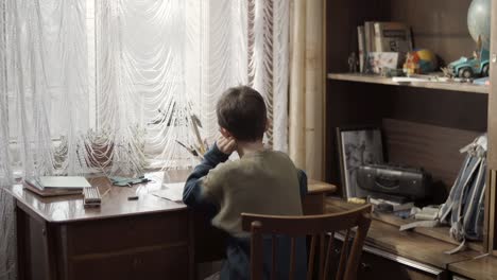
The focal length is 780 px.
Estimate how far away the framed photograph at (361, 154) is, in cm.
341.6
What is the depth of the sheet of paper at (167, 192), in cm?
275.8
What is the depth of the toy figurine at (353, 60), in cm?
340.2
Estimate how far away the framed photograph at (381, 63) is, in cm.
324.2
